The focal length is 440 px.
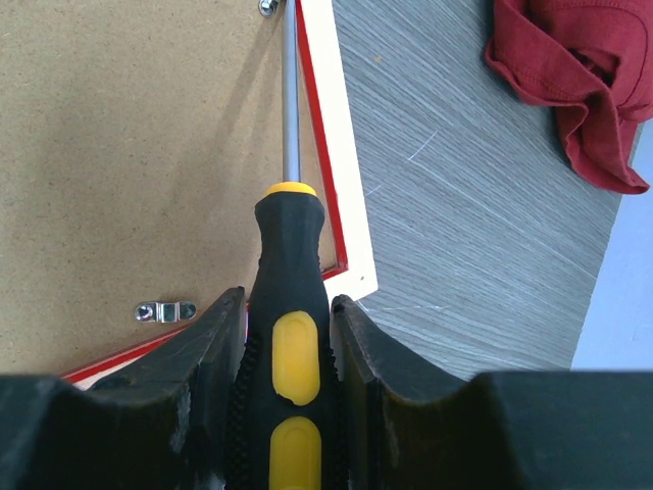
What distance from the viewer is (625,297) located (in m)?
0.38

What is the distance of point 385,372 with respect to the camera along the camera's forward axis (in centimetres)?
8.2

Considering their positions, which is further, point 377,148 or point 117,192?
point 377,148

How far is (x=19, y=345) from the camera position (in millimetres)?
144

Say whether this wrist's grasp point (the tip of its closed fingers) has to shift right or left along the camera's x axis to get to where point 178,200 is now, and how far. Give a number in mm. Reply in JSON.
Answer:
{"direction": "left", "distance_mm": 45}

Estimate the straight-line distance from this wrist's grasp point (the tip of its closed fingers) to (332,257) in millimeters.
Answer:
78

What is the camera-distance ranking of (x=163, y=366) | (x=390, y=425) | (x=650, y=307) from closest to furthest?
1. (x=390, y=425)
2. (x=163, y=366)
3. (x=650, y=307)

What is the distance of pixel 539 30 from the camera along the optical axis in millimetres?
244

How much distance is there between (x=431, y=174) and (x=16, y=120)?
7.93 inches

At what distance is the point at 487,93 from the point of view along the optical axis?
0.914ft

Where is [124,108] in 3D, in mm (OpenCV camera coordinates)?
(-73, -49, 154)

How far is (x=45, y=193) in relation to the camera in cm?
14.3

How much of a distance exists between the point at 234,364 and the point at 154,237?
0.07 m

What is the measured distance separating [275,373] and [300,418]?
13 mm

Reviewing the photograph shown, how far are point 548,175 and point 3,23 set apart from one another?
32.5cm

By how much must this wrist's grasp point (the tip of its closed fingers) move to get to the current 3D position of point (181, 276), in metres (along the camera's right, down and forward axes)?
(-0.046, -0.007, 0.026)

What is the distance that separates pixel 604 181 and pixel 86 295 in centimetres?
36.9

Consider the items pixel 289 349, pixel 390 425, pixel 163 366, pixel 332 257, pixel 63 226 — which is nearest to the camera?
pixel 390 425

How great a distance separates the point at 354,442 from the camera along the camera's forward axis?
0.10 m

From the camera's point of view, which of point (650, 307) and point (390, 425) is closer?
point (390, 425)

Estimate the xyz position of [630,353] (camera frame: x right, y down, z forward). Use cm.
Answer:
(24.4, 8.8, 36.8)

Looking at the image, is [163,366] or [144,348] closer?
[163,366]

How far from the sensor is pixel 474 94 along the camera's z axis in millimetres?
272

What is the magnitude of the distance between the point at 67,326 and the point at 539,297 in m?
0.31

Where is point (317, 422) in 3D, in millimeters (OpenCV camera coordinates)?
(-2, 41, 103)

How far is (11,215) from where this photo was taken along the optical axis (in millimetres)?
138

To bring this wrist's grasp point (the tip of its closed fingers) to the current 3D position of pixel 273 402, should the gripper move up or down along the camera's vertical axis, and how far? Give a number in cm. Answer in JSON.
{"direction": "down", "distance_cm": 1.8}
